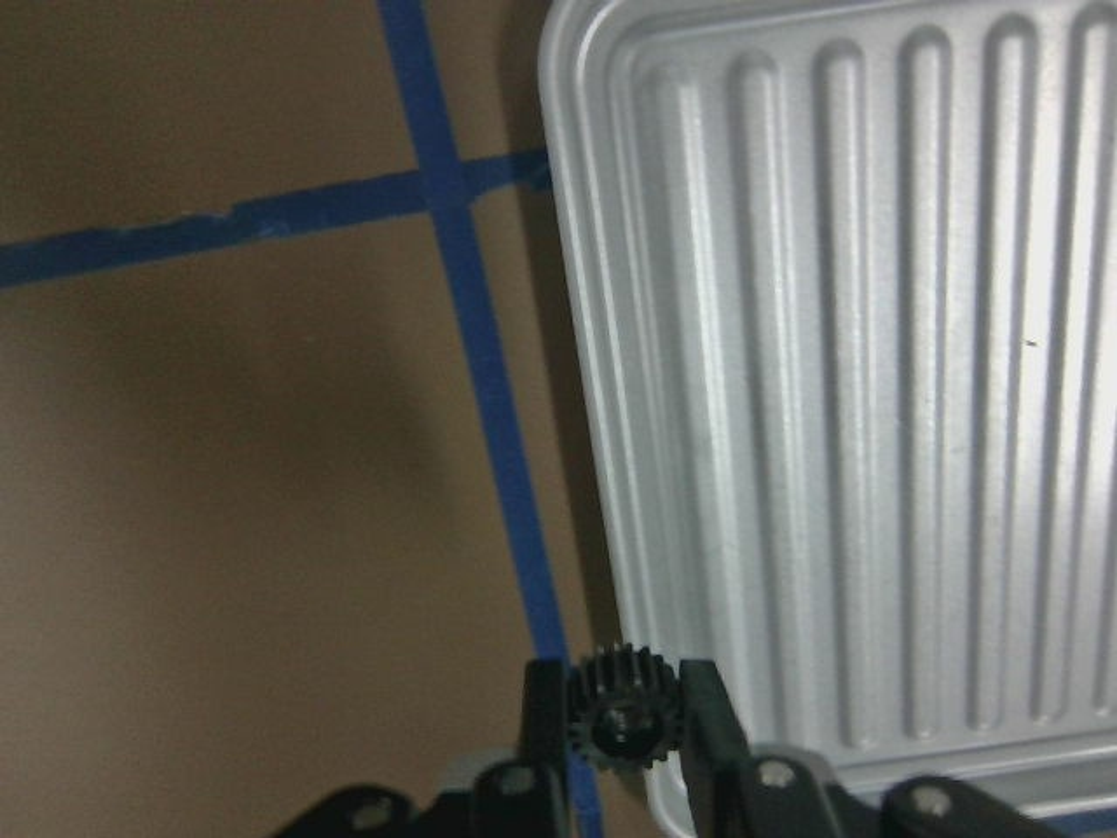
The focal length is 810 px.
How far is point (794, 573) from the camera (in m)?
0.230
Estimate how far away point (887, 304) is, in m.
0.204
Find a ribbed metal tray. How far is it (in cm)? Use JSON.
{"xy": [835, 210], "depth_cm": 19.5}
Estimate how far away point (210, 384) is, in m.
0.207
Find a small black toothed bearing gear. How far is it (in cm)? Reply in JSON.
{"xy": [625, 697], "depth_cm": 14.4}
